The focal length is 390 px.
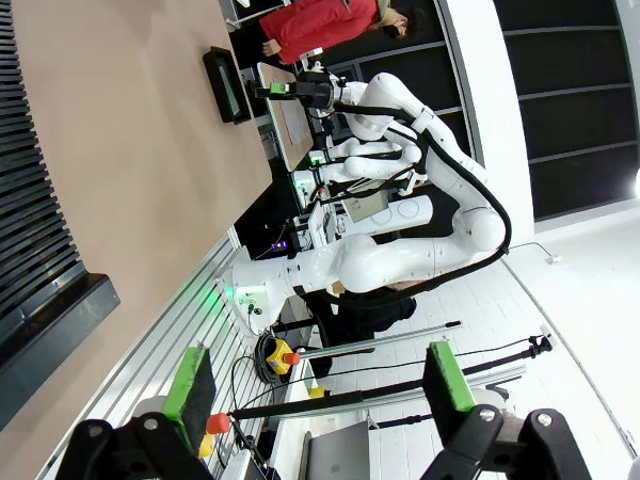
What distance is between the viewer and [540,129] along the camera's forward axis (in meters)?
4.401

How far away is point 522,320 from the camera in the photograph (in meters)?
3.526

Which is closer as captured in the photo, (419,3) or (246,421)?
(246,421)

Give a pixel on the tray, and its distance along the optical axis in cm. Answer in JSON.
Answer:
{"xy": [212, 69], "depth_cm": 76.6}

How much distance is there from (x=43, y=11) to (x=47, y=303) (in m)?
0.320

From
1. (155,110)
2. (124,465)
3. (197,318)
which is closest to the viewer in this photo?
(124,465)

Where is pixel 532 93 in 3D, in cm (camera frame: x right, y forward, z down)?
(275.4, 422.8, -191.0)

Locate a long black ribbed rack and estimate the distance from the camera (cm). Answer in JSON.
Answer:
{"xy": [24, 207], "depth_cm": 24.4}

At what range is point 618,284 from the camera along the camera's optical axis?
330.4 cm

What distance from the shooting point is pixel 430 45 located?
13.700 feet

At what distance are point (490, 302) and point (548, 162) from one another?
7.256ft

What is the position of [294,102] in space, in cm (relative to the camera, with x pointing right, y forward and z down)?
(-16.9, 248.8, -92.3)

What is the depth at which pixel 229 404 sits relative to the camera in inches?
32.22

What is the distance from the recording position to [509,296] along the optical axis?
12.937 feet

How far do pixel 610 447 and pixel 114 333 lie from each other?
304.4 centimetres

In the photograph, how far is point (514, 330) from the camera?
3452 millimetres

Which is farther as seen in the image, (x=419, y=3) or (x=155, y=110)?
(x=419, y=3)

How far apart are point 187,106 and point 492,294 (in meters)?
4.193

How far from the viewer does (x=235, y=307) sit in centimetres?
95.9
